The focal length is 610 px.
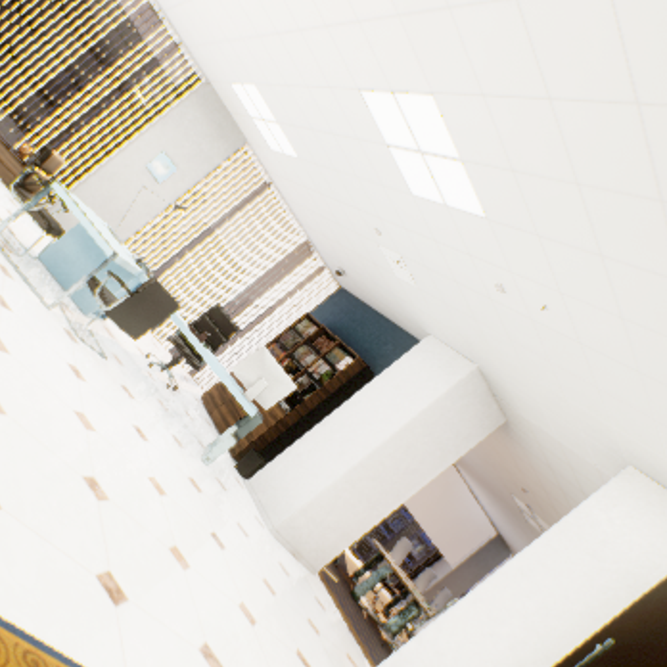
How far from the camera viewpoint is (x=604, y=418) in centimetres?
526

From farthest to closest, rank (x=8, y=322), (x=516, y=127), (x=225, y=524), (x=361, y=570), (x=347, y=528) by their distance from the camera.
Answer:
(x=361, y=570)
(x=347, y=528)
(x=225, y=524)
(x=8, y=322)
(x=516, y=127)

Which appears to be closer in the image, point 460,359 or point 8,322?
point 8,322

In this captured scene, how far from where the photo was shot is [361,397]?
7732 millimetres

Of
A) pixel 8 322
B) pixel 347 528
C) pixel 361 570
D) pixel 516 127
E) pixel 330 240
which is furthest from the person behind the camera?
pixel 361 570

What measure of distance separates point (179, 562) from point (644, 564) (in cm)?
352

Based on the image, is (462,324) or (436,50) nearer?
(436,50)

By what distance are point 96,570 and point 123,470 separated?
1.30 meters

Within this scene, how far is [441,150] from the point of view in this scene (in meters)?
4.41

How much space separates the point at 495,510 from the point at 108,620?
39.5ft

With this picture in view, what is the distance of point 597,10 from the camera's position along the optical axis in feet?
8.56

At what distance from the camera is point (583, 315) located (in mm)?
4365

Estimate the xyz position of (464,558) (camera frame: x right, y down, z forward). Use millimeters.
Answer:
(3073, 5463, 15024)

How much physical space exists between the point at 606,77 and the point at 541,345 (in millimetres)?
2824

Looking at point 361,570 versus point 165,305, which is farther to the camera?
point 361,570

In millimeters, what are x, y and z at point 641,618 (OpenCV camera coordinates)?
(2092, 1982, 4449)

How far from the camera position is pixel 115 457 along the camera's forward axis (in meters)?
3.81

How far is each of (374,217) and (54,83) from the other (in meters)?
60.2

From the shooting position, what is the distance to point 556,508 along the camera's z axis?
8679 millimetres

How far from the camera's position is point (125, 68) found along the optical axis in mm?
58123

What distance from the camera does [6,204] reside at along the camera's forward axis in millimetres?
6640

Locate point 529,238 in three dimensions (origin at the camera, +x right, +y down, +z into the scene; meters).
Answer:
(1.25, -0.61, 4.25)

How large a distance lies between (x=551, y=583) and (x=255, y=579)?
2.35 metres
